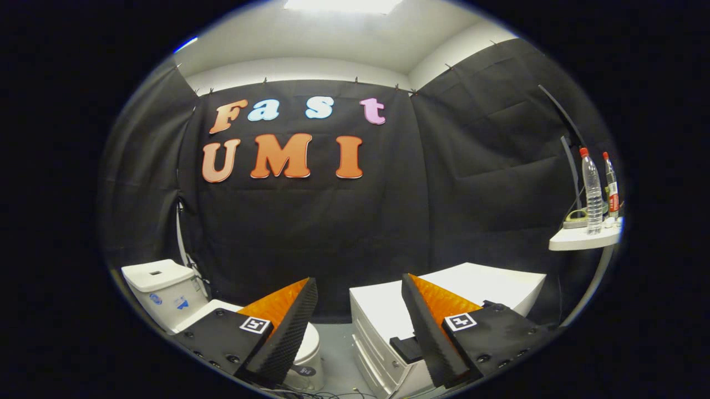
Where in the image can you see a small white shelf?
[585, 238]

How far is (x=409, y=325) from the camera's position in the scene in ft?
0.900

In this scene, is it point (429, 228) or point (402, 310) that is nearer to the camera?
point (402, 310)

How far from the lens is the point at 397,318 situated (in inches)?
12.16

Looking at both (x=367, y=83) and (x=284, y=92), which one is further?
(x=367, y=83)

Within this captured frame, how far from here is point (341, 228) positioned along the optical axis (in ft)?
3.572

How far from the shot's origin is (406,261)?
1163 millimetres

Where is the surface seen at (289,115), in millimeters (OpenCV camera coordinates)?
(-488, -729, 1047)

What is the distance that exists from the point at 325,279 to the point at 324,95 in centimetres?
151.4

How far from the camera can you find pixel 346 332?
0.973m

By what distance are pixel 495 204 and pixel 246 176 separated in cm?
147.8

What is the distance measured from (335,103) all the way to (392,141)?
0.536 meters

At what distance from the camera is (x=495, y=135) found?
727 mm

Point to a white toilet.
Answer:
(166, 291)

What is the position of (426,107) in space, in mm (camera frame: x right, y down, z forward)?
(531, -917, 1181)

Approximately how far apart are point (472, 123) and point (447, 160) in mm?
345

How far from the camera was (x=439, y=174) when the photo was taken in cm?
115.2

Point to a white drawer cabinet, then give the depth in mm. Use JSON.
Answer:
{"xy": [471, 288], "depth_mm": 384}

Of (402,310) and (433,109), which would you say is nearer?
(402,310)

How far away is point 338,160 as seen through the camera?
3.627ft

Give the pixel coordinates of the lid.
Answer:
[309, 341]
